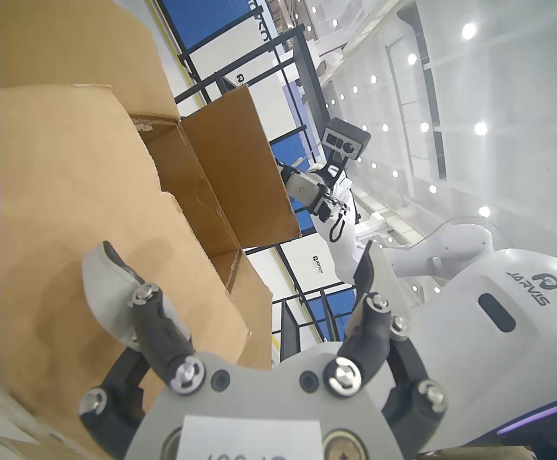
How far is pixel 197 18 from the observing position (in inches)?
88.87

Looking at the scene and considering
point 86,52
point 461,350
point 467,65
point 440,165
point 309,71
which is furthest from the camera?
point 440,165

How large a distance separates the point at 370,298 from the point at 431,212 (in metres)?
6.030

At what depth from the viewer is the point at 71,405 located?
89 millimetres

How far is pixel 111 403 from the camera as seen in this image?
6.3cm

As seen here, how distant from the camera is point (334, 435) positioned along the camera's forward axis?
4.6cm

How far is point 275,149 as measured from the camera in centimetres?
289.3

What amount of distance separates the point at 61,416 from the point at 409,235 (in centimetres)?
579.3

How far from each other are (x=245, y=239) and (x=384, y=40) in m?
6.047

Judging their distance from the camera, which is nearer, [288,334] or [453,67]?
[288,334]

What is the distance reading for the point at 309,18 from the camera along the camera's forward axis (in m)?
3.975

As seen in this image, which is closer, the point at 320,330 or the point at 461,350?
the point at 461,350

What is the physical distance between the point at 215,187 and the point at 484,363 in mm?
472

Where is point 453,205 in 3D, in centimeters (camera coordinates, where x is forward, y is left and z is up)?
(433.9, -406.0, 61.6)

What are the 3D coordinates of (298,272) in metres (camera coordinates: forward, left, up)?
(3.739, -0.571, -0.700)

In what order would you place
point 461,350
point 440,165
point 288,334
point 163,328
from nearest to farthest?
point 163,328 < point 461,350 < point 288,334 < point 440,165

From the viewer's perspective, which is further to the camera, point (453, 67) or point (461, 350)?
point (453, 67)

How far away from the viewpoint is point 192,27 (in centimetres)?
230.2

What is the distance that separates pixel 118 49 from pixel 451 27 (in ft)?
17.920

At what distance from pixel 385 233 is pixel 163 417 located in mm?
6059

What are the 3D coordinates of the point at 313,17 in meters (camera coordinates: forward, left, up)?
(3.962, -0.961, 4.405)

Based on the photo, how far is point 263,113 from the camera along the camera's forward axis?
272.2 cm

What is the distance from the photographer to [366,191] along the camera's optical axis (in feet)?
20.146
